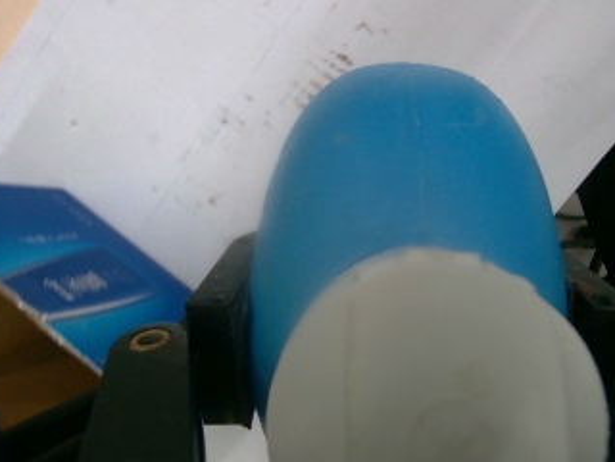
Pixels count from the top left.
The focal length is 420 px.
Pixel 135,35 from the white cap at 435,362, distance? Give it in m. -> 0.447 meters
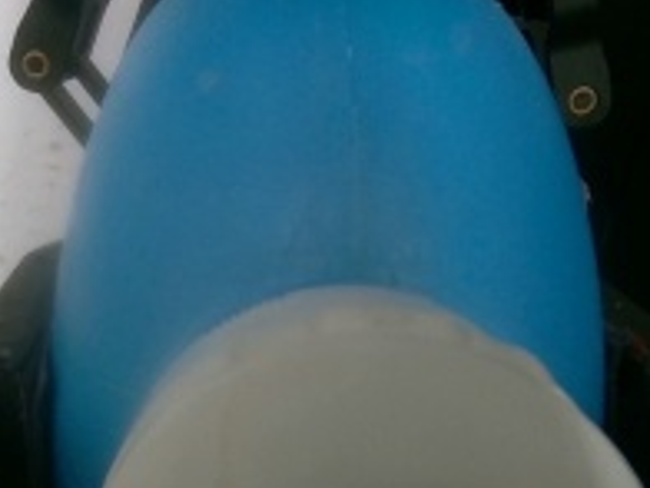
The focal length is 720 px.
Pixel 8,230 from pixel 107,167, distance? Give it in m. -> 0.304 meters
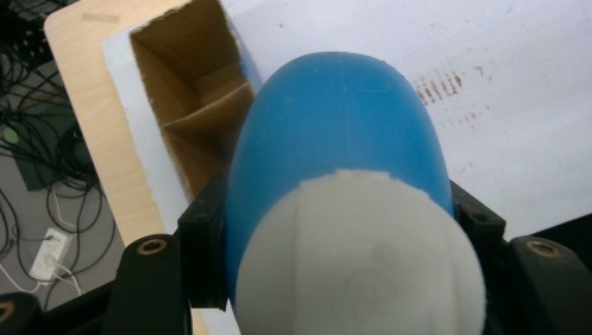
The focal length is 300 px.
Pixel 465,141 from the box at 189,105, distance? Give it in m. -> 0.385 meters
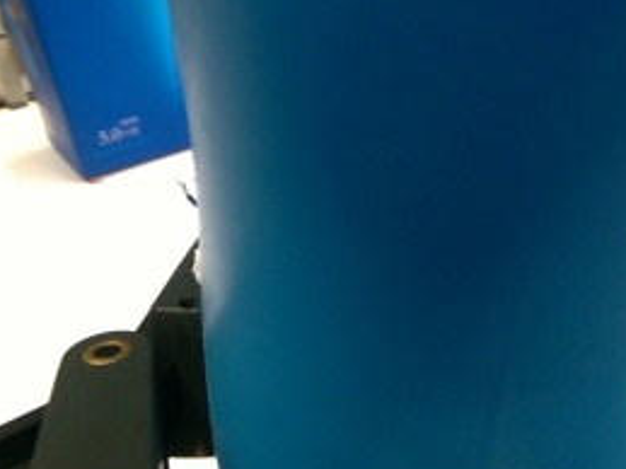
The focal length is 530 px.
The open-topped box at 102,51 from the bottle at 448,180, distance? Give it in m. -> 0.412 meters
